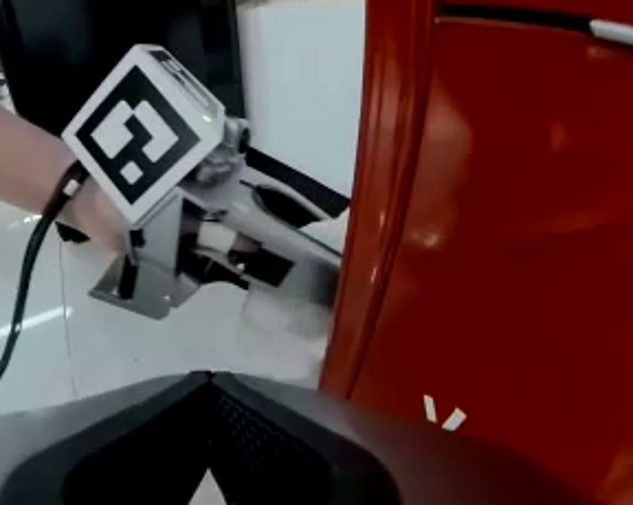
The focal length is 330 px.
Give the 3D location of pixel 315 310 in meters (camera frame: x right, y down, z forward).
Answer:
(0.000, 0.037, 0.217)

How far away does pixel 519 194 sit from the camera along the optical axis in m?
0.087

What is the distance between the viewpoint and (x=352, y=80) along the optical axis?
1.304ft

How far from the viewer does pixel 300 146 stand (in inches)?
19.70

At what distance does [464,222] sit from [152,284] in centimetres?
17.4

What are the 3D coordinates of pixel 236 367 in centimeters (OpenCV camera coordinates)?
(-7.9, 12.2, 33.3)

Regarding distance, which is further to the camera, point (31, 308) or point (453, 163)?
point (31, 308)

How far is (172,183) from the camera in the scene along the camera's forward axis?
0.142 m

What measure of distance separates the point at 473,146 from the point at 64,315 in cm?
46.7

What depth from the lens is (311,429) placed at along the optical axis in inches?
3.05

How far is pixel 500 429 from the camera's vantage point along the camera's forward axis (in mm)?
115

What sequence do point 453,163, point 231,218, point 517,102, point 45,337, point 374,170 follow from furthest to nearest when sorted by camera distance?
point 45,337 > point 231,218 > point 374,170 > point 453,163 > point 517,102

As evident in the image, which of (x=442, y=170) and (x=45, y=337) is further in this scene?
(x=45, y=337)

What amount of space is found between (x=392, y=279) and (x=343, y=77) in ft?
1.169

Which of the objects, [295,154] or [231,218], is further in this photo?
[295,154]

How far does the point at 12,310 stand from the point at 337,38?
58.8 cm

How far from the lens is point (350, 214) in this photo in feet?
0.453

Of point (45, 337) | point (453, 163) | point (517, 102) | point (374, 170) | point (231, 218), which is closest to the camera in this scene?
point (517, 102)

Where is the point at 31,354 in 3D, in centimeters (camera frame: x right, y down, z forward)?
(-33.0, 13.7, 30.0)

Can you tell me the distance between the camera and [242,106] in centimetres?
55.7

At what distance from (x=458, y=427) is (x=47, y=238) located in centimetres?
65.0

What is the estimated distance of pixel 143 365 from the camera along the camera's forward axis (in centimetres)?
31.9

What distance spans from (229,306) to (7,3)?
0.504 m
